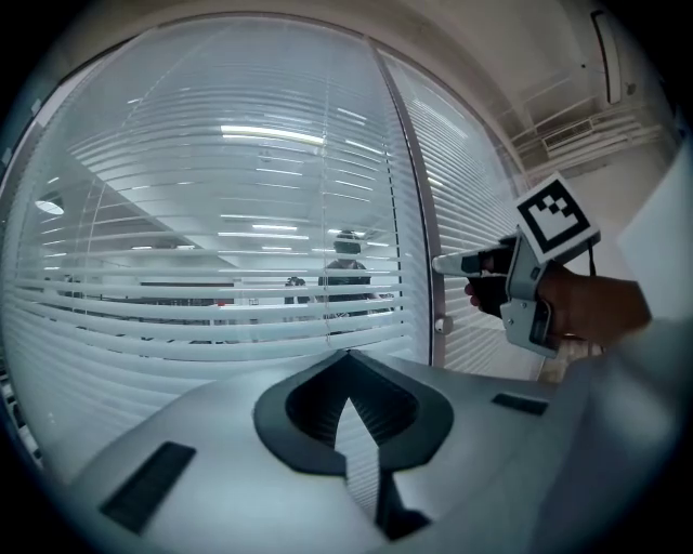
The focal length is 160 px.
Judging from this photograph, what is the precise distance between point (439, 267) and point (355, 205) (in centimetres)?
14.6

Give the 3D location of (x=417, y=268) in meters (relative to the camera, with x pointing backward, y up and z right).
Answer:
(-0.243, 0.009, 0.107)

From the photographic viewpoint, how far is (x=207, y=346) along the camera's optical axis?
13.0cm

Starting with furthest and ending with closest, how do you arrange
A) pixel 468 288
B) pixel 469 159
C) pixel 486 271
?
pixel 469 159 → pixel 468 288 → pixel 486 271

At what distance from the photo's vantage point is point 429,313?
0.230 metres

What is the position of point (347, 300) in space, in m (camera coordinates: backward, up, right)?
(-0.201, -0.032, -0.002)

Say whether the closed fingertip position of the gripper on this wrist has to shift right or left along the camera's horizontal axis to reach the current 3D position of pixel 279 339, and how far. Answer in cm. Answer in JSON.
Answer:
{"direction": "left", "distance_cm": 8.3}

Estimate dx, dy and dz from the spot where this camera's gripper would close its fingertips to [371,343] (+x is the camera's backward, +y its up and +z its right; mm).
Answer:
(-96, -38, 23)

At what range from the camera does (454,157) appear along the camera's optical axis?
362 millimetres

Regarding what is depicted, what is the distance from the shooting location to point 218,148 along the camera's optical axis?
143 millimetres

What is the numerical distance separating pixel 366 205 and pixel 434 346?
0.238 meters

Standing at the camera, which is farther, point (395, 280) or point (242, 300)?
point (395, 280)

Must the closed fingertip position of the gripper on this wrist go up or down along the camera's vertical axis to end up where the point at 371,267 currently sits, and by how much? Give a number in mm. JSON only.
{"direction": "up", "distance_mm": 63}

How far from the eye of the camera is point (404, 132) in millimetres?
256

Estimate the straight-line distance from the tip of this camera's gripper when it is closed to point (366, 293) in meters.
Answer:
0.110

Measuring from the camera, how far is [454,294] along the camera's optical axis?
11.57 inches

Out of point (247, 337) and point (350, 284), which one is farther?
point (350, 284)

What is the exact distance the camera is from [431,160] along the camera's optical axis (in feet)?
0.984

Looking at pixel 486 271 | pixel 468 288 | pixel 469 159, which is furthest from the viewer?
pixel 469 159

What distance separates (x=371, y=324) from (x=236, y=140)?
1.007 ft

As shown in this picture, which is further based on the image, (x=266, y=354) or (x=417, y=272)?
(x=417, y=272)

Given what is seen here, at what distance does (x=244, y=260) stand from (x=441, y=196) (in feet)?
1.220

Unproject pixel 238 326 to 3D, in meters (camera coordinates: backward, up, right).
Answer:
(-0.147, -0.054, -0.114)

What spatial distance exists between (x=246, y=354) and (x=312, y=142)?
0.942 ft

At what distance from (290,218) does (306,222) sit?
20mm

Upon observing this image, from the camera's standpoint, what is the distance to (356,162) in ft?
0.732

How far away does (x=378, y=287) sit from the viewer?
222 mm
